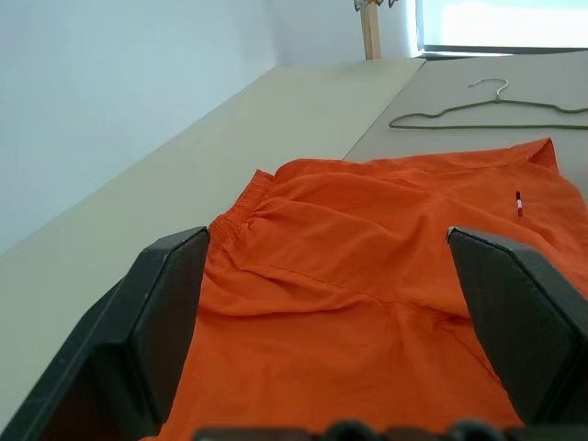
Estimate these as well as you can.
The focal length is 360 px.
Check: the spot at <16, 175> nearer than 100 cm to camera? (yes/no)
Yes.

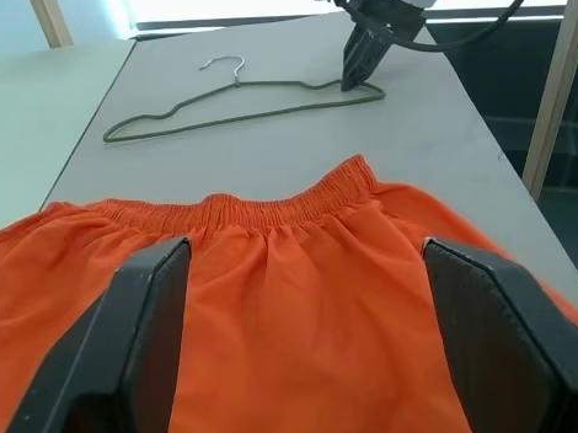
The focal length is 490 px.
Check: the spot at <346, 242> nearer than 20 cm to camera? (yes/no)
No.

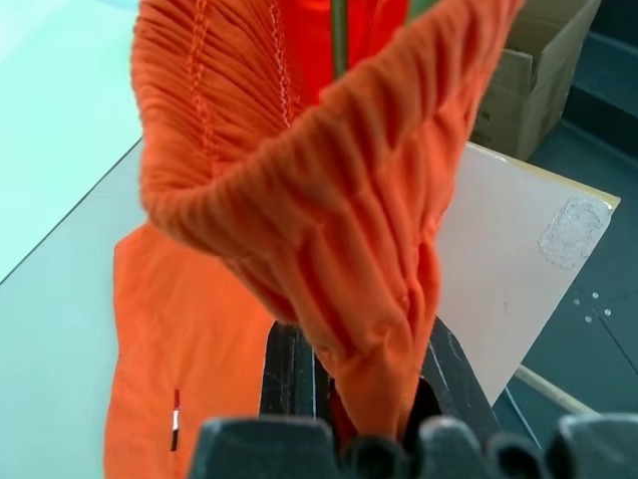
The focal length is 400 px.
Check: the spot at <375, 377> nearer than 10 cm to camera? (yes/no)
Yes.

